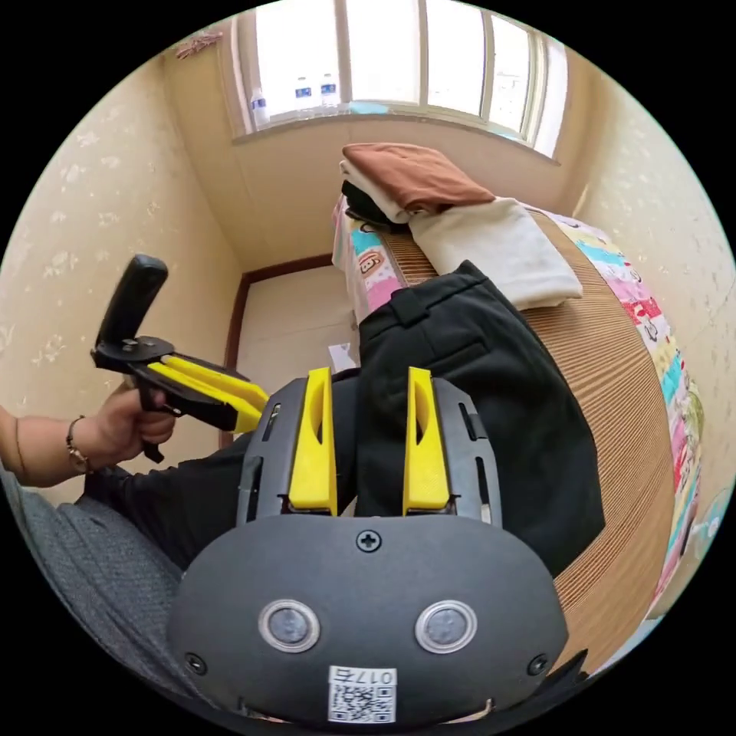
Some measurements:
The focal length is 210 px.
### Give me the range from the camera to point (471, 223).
about 279 mm

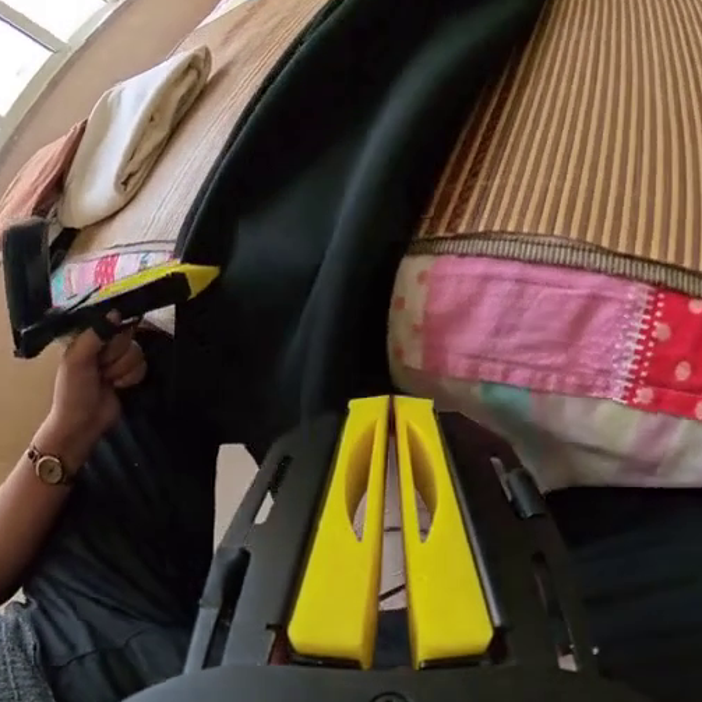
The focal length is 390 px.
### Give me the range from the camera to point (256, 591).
about 61 mm

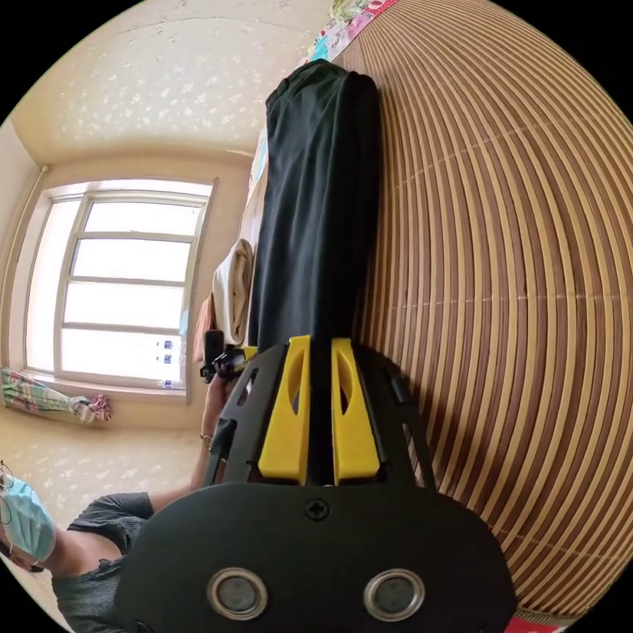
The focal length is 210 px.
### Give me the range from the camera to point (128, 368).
about 1326 mm

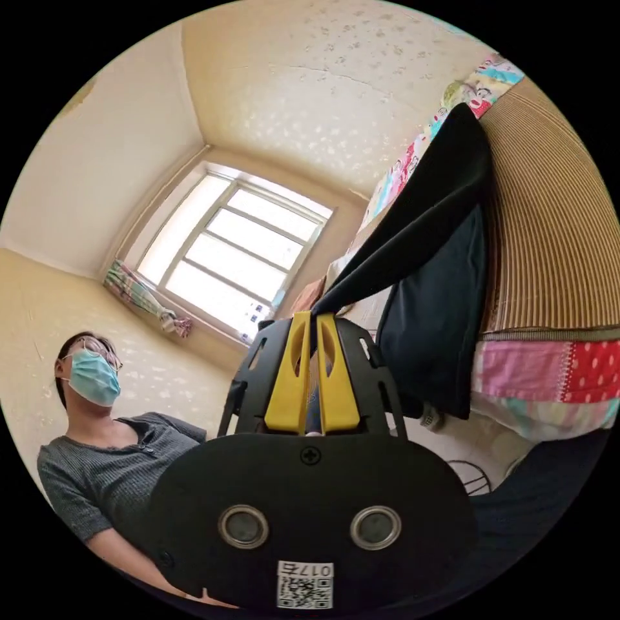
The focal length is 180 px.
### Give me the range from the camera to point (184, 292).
about 1758 mm

